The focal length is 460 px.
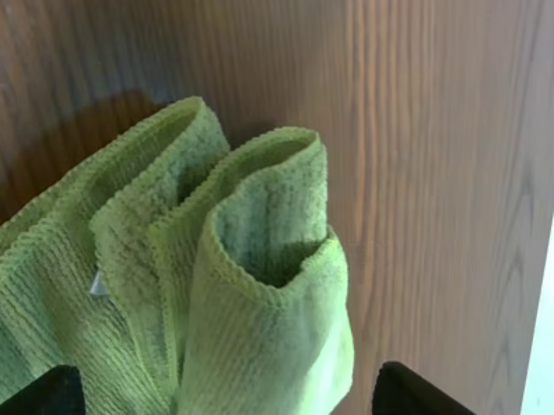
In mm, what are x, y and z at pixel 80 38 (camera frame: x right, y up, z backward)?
(-57, 49, -127)

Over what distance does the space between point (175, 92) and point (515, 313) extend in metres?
0.505

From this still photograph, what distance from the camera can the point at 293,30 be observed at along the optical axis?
18.9cm

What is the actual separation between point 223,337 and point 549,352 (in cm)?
64.4

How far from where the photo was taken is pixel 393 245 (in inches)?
11.47

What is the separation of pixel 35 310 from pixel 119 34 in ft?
0.280

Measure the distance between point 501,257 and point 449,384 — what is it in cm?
12.7

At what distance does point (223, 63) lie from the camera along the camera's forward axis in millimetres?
167

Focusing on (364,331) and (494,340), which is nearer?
(364,331)

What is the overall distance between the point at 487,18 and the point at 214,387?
0.294 meters

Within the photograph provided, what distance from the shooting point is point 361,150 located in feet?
0.798

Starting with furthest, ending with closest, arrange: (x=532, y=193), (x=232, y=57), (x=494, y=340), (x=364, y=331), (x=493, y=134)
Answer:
(x=494, y=340)
(x=532, y=193)
(x=493, y=134)
(x=364, y=331)
(x=232, y=57)

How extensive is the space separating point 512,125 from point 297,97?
257 millimetres

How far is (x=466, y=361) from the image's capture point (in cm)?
45.0

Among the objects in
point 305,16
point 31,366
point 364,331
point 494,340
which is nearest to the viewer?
point 31,366

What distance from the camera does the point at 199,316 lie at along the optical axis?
0.122 m

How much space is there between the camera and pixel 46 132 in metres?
0.125

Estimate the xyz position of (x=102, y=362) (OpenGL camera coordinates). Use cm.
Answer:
(-5.6, -5.0, -13.8)

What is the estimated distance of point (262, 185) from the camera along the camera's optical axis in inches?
5.18

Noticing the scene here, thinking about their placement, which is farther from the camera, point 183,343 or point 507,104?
point 507,104

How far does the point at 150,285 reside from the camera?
4.94 inches

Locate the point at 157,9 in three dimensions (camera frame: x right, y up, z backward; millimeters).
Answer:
(-38, 63, -143)

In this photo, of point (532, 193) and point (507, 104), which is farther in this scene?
point (532, 193)
